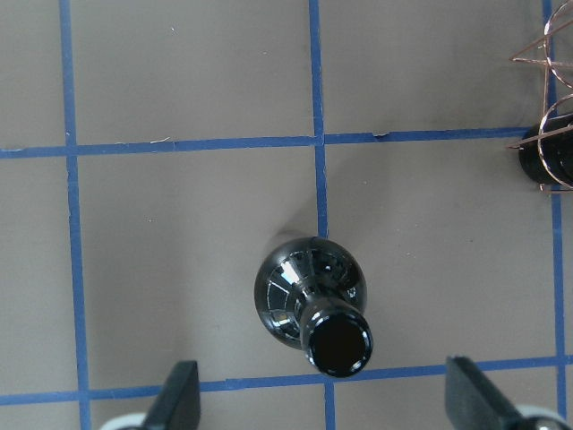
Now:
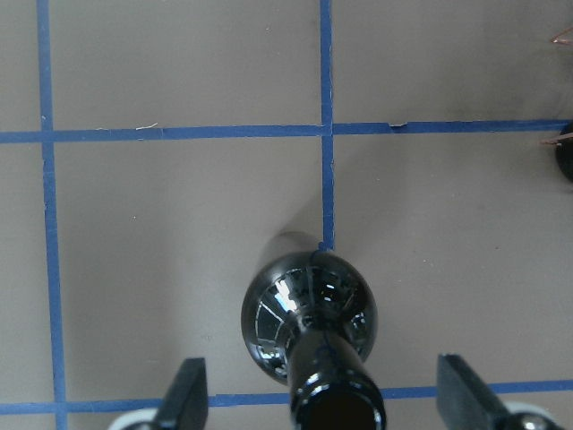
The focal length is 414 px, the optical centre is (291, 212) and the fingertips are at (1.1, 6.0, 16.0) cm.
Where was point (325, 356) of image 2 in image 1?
[324, 301]
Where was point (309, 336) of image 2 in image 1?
[313, 301]
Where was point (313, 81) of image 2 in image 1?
[306, 98]
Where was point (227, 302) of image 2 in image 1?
[235, 294]
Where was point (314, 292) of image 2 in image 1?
[314, 266]
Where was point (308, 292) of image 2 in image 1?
[309, 267]
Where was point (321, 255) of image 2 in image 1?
[319, 240]
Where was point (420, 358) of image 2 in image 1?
[408, 341]
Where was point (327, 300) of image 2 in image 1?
[325, 271]
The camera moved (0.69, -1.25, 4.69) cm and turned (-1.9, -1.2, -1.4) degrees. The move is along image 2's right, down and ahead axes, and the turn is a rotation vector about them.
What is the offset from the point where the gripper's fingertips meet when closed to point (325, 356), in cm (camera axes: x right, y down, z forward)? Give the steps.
Same point in image 1: (324, 301)
Lens distortion: small
Without the rotation = (324, 301) rotated by (1.9, 1.2, 1.4) degrees = (330, 288)
Parallax in y = 288 − 356 = -68 px
Pixels from centre = 288 − 212 = 76 px
Depth = (focal length × move down − pixels from centre × move ahead) / parallax = (414 × (-1.25) − 76 × 4.69) / (-68) = (-517.5 − 356.44) / (-68) = -873.94 / (-68) = 12.9 cm
Right of the camera = (x − centre x) × depth / focal length = (325 − 291) × 12.9 / 414 = 1.1 cm
Down from the camera = (y − centre y) × depth / focal length = (356 − 212) × 12.9 / 414 = 4.5 cm
Offset = (right, down, depth) − fingertips = (1.1, 4.5, 12.9) − (1.1, 6.0, 16.0) = (0.0, -1.5, -3.1) cm
Between the fingers? maybe
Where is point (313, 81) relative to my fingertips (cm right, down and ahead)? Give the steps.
Same point in image 1: (306, 98)
Lens distortion: small
Without the rotation = (306, 98) rotated by (1.9, 1.2, 1.4) degrees = (318, 83)
Parallax in x = 318 − 313 = 5 px, too small to triangulate
Estimated depth ≈ 35.9 cm
Right of the camera = (x − centre x) × depth / focal length = (313 − 291) × 35.9 / 414 = 1.9 cm
Down from the camera = (y − centre y) × depth / focal length = (81 − 212) × 35.9 / 414 = -11.4 cm
Offset = (right, down, depth) − fingertips = (1.9, -11.4, 35.9) − (1.1, 6.0, 16.0) = (0.8, -17.4, 19.9) cm
Between the fingers? no
